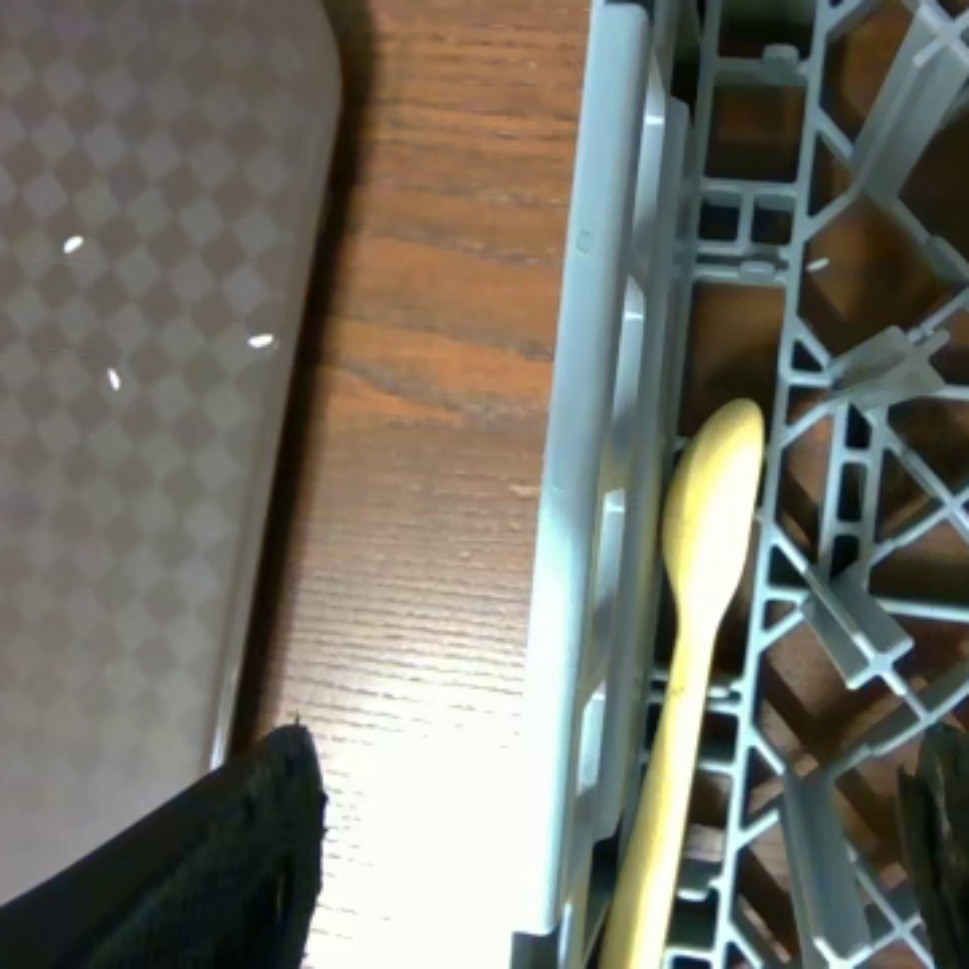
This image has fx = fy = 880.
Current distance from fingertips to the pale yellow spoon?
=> 4.8 inches.
